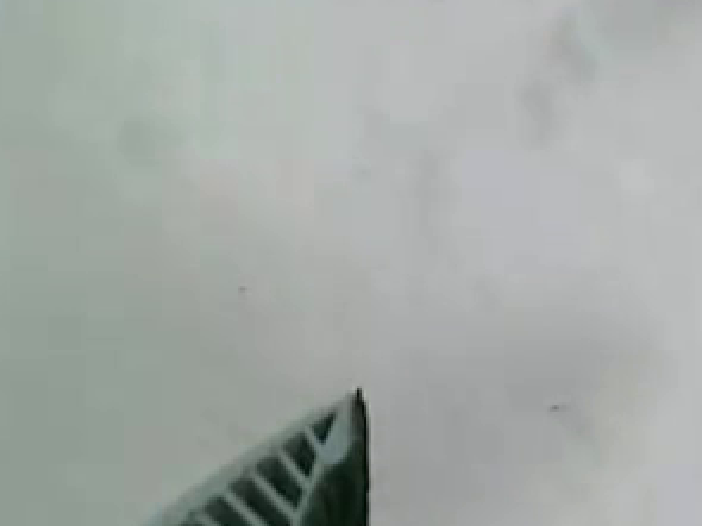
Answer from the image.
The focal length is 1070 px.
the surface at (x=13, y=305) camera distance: 0.202 meters
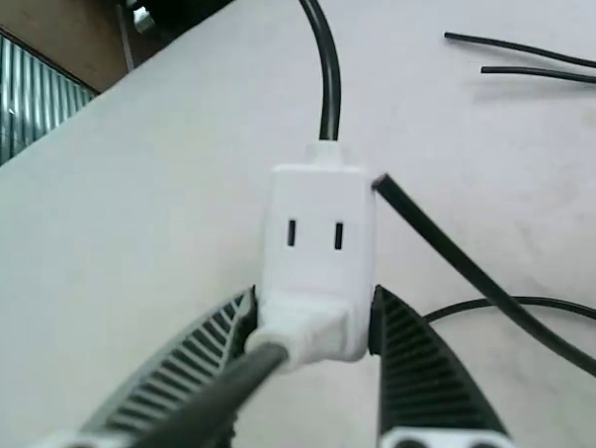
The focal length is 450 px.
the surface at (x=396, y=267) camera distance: 0.233 meters
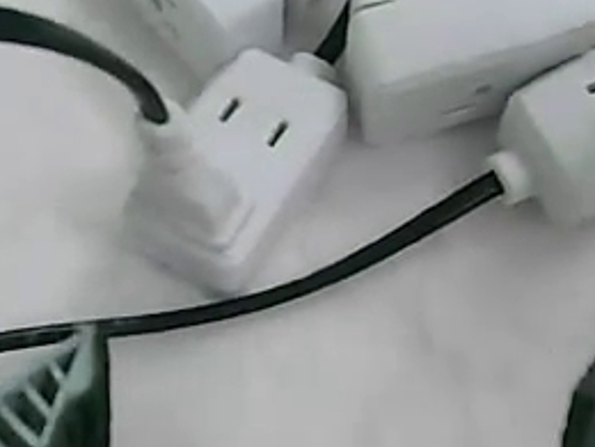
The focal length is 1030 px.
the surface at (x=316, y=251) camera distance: 0.224 meters
